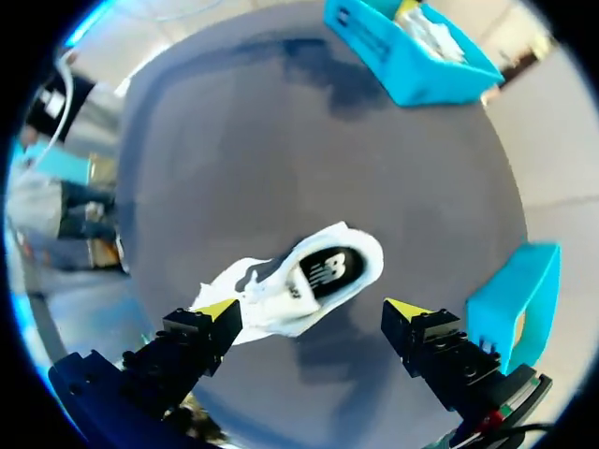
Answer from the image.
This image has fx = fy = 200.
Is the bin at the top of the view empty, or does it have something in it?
It has some things in it, including something whitish and something yellow.
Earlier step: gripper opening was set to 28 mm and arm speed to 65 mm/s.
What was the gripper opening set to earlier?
28 mm
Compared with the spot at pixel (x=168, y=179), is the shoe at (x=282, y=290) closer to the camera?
Yes.
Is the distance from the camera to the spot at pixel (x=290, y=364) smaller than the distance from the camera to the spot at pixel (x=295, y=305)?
No.
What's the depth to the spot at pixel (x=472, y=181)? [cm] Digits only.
30
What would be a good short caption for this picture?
Robot grippers reaching toward a white sneaker
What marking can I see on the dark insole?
It has a white "NB" style logo on it.
